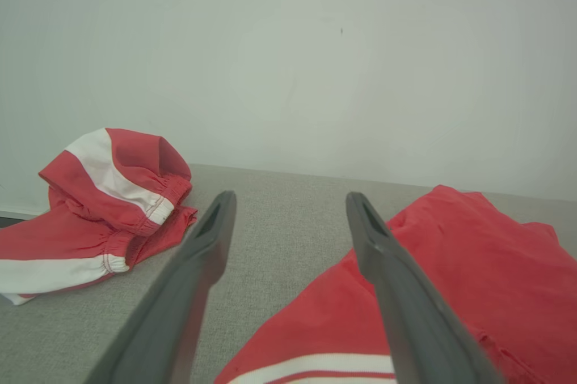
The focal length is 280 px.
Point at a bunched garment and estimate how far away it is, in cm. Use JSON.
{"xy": [99, 214], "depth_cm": 23.6}
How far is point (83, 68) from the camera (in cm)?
57.6
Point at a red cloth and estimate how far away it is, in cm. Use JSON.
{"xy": [485, 281], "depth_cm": 25.1}
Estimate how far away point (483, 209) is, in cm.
32.6
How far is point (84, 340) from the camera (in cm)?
20.2
